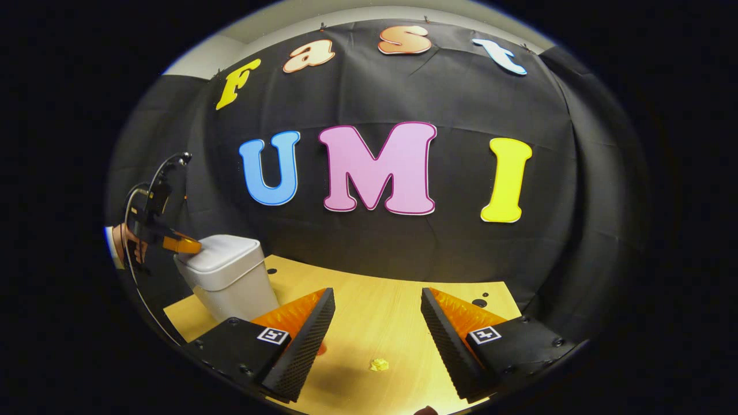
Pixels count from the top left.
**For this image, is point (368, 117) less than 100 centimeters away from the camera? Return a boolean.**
true

